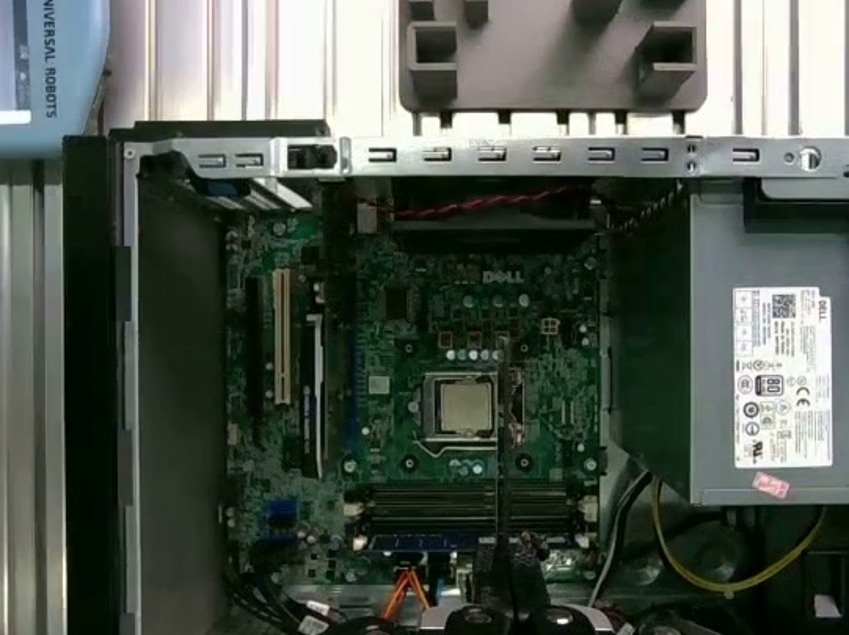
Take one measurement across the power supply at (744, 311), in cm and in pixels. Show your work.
True size ≈ 13.3 cm
Edge pixels: (743, 193), (747, 504)
Size in pixels = √((747 − 743)² + (504 − 193)²) = 311 px
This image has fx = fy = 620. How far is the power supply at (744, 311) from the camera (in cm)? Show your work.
Depth = focal length × true size / size in pixels = 620 × 13.3 / 311 = 26.5 cm
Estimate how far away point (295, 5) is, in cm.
41.9
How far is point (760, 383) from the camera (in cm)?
26.6
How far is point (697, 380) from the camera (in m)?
0.266
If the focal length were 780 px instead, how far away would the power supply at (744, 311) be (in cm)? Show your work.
Depth = focal length × true size / size in pixels = 780 × 13.3 / 311 = 33.4 cm
